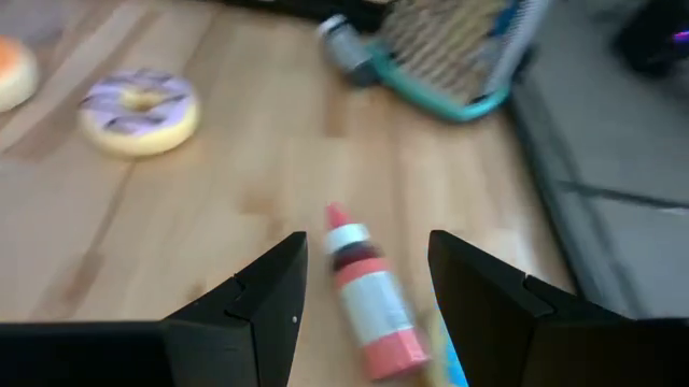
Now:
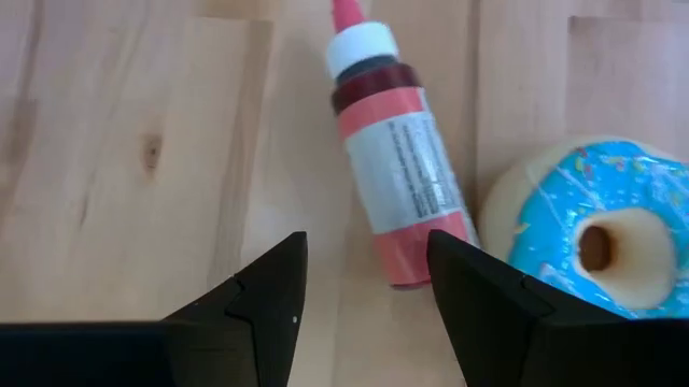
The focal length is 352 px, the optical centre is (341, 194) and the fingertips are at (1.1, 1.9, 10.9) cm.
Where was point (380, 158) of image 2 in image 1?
[363, 296]
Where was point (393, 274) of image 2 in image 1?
[374, 372]
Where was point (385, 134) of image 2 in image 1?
[366, 283]
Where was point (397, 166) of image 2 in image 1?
[374, 299]
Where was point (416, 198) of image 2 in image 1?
[387, 318]
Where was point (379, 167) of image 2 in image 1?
[363, 301]
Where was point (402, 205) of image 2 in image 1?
[380, 323]
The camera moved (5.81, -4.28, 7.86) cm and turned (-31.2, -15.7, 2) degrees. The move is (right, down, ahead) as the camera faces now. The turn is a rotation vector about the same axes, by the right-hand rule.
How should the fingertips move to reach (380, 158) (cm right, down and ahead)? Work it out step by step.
Match in image 1: (363, 296)
Lens distortion: small
Corrected for the turn = (363, 296) rotated by (31.2, 15.7, -2) degrees = (467, 96)
Shift in x = 467 − 380 = 87 px
Pixels from centre = 467 − 341 = 126 px
Depth = (focal length × move right − pixels from centre × move ahead) ÷ shift = (352 × 5.81 − 126 × 7.86) ÷ 87 = (2045.12 − 990.36) ÷ 87 = 1054.76 ÷ 87 = 12.1 cm
Right of the camera = (x − centre x) × depth ÷ focal length = (380 − 341) × 12.1 ÷ 352 = 1.3 cm
Down from the camera = (y − centre y) × depth ÷ focal length = (158 − 194) × 12.1 ÷ 352 = -1.2 cm
Offset = (right, down, depth) − fingertips = (1.3, -1.2, 12.1) − (1.1, 1.9, 10.9) = (0.2, -3.1, 1.2) cm
Between the fingers? no
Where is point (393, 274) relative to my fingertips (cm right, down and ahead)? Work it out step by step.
Match in image 1: (374, 372)
Lens distortion: small
Corrected for the turn = (374, 372) rotated by (31.2, 15.7, -2) degrees = (472, 167)
Shift in y = 167 − 274 = -107 px
Pixels from centre = 167 − 194 = -27 px
Depth = (focal length × move down − pixels from centre × move ahead) ÷ shift = (352 × (-4.28) − (-27) × 7.86) ÷ (-107) = (-1506.56 − (-212.22)) ÷ (-107) = -1294.34 ÷ (-107) = 12.1 cm
Right of the camera = (x − centre x) × depth ÷ focal length = (393 − 341) × 12.1 ÷ 352 = 1.8 cm
Down from the camera = (y − centre y) × depth ÷ focal length = (274 − 194) × 12.1 ÷ 352 = 2.8 cm
Offset = (right, down, depth) − fingertips = (1.8, 2.8, 12.1) − (1.1, 1.9, 10.9) = (0.7, 0.9, 1.2) cm
Between the fingers? maybe
